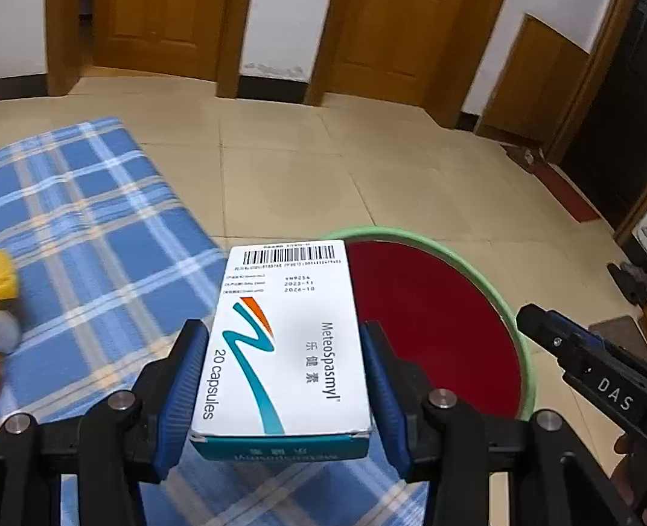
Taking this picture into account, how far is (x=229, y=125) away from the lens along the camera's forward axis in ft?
4.86

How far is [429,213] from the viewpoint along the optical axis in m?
1.41

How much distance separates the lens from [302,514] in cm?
15.9

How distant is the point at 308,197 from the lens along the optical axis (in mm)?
1270

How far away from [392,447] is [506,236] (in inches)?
62.49

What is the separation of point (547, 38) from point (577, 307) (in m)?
1.65

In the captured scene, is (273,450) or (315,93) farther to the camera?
(315,93)

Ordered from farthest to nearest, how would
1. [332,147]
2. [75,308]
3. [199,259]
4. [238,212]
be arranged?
[332,147] > [238,212] > [199,259] > [75,308]

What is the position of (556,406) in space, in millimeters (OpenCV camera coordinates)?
(713, 444, 904)

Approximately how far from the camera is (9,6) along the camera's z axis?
3.004 feet

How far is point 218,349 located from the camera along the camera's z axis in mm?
105

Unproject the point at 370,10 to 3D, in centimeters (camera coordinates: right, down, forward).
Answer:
(28.8, -135.1, 166.6)

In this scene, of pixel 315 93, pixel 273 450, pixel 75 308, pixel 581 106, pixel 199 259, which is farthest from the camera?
pixel 581 106

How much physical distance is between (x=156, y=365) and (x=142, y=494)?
0.385 feet

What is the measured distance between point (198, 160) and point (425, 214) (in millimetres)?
881

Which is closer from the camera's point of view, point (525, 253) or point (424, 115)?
point (525, 253)

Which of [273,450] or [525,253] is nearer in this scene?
[273,450]

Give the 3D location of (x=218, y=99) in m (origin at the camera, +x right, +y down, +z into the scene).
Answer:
(-0.503, -0.793, 1.627)

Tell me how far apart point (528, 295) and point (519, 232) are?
0.40 m

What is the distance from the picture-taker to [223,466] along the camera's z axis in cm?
16.7

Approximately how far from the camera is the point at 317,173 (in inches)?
54.76

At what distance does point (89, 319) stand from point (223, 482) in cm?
12.8

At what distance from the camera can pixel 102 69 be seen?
163.9 centimetres
